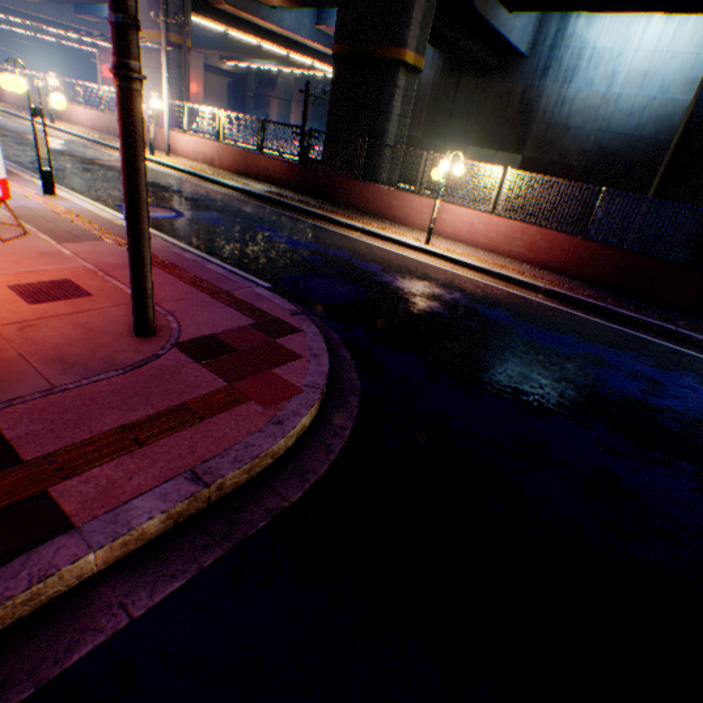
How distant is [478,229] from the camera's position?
12.4 m

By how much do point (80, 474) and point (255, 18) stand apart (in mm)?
28354

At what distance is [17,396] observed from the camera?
134 inches

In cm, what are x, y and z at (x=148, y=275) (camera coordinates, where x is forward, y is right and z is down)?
(429, -203, -76)

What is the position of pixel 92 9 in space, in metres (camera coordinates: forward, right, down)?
(40.78, -24.12, -31.81)

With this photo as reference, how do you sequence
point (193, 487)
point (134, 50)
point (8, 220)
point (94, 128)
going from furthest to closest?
point (94, 128), point (8, 220), point (134, 50), point (193, 487)

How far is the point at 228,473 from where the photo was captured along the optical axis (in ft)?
9.88

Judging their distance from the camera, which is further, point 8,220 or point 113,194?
point 113,194

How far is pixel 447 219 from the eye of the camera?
12921mm

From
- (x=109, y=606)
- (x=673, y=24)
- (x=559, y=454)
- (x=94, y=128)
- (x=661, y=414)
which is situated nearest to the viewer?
(x=109, y=606)

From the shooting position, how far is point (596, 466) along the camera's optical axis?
4156mm

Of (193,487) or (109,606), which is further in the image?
(193,487)

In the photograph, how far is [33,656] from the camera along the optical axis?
6.63 feet

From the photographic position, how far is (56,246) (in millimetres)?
6626

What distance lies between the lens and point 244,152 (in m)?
17.6

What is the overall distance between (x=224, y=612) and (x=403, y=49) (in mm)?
16651

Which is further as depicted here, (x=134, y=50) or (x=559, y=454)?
(x=559, y=454)

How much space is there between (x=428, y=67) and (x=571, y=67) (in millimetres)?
7401

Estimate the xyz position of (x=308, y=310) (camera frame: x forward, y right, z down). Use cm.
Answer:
(656, -66, -62)

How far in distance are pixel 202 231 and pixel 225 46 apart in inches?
1913

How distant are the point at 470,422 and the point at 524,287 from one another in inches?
265

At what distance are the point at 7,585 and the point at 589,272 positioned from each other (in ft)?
40.3

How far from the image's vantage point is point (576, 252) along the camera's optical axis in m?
10.9
